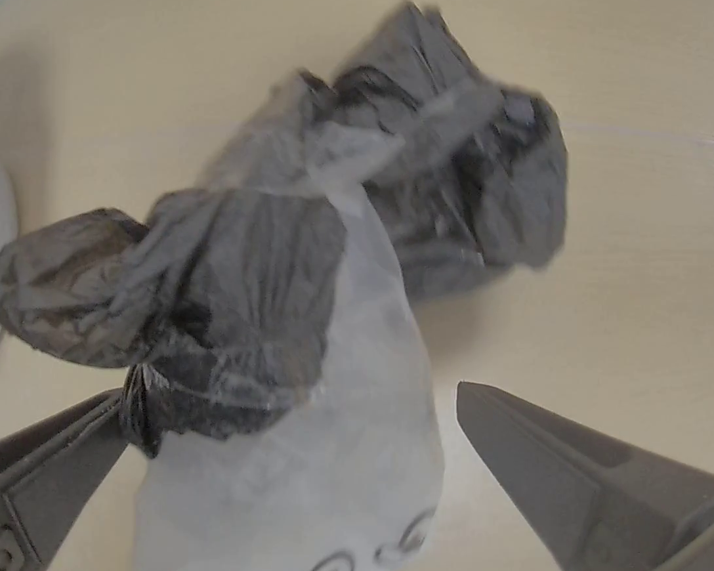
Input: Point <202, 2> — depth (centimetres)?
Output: about 15.8 centimeters
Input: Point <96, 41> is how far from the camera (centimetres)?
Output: about 16.3 centimeters
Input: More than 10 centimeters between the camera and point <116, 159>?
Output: yes
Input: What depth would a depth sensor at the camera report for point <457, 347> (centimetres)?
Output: about 13.8 centimeters
